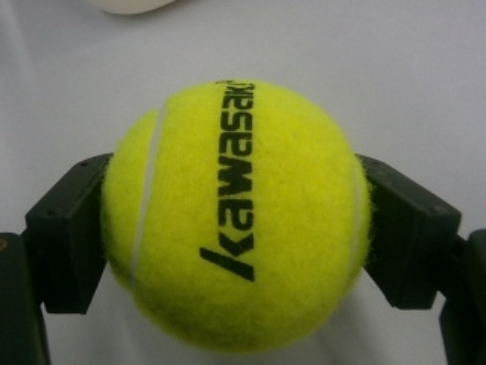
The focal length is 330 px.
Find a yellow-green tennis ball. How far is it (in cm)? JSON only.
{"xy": [236, 213], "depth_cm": 6.3}
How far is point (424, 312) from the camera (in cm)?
10.6
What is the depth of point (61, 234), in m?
0.07
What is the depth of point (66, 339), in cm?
11.1
